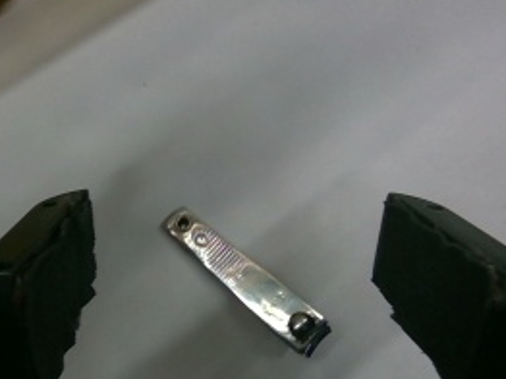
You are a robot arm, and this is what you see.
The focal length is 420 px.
The small silver nail clipper near (248, 281) sits 12.8 cm from the camera.
Physically, the small silver nail clipper near (248, 281) is about 5.9 cm in length.
The span of the small silver nail clipper near (248, 281) from edge to edge is 1.1 cm.
